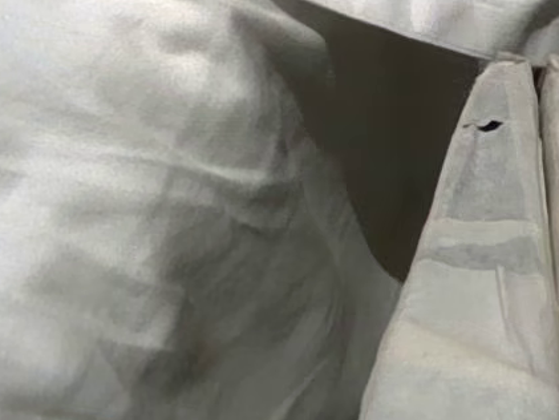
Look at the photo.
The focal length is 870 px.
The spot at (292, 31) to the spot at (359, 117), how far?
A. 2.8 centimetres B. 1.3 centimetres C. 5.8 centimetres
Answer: C
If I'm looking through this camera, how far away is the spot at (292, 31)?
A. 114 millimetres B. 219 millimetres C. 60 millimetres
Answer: B
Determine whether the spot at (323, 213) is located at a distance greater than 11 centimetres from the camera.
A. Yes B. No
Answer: A
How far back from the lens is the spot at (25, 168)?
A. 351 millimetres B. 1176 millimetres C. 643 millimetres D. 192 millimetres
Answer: D
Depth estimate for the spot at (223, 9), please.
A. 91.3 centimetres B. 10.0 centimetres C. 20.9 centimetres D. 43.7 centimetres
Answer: C
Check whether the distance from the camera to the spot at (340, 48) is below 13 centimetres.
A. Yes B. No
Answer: B
